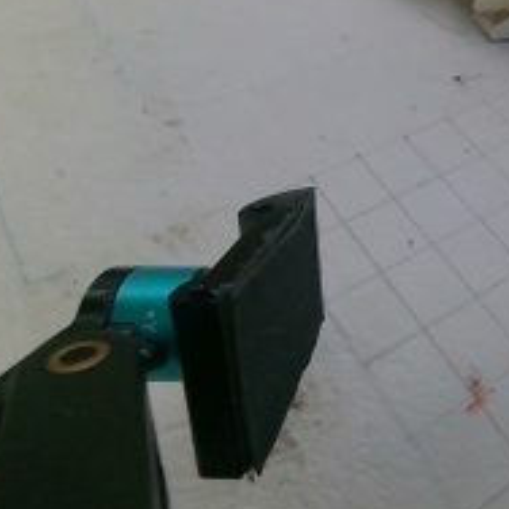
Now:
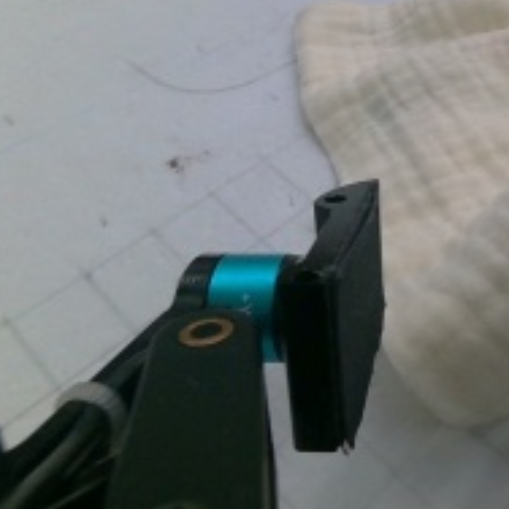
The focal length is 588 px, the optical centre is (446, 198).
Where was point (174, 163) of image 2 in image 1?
[454, 80]
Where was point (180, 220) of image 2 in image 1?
[461, 115]
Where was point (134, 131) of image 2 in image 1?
[424, 56]
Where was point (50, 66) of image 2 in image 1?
[364, 8]
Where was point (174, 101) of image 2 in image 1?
[450, 40]
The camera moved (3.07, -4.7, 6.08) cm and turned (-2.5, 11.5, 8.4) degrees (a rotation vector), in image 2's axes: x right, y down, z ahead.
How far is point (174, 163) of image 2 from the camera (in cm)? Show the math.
In image 1: (454, 80)
Lens distortion: small
With the camera's turn undone = (454, 80) rotated by (2.5, -11.5, -8.4) degrees = (315, 59)
Parallax in x = 315 - 174 = 141 px
Pixels from centre = 315 - 446 = -131 px
Depth = (focal length × move right - pixels from centre × move ahead) / parallax = (588 × 3.07 - (-131) × 6.08) / 141 = (1805.16 - (-796.48)) / 141 = 2601.64 / 141 = 18.5 cm
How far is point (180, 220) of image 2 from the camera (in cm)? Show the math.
In image 1: (461, 115)
Lens distortion: small
With the camera's turn undone = (461, 115) rotated by (2.5, -11.5, -8.4) degrees = (327, 94)
Parallax in x = 327 - 180 = 147 px
Pixels from centre = 327 - 446 = -119 px
Depth = (focal length × move right - pixels from centre × move ahead) / parallax = (588 × 3.07 - (-119) × 6.08) / 147 = (1805.16 - (-723.52)) / 147 = 2528.68 / 147 = 17.2 cm
